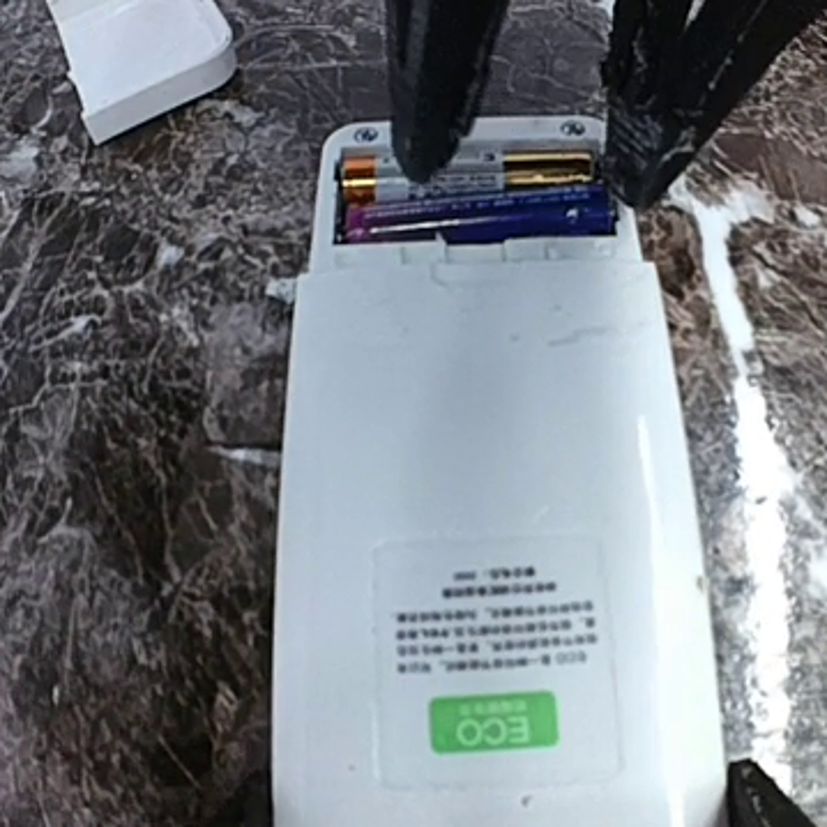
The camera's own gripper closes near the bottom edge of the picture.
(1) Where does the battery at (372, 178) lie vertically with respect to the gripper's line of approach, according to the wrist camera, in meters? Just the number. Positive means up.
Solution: +0.07
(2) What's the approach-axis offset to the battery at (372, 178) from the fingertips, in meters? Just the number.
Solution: 0.07
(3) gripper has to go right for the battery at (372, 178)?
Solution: No
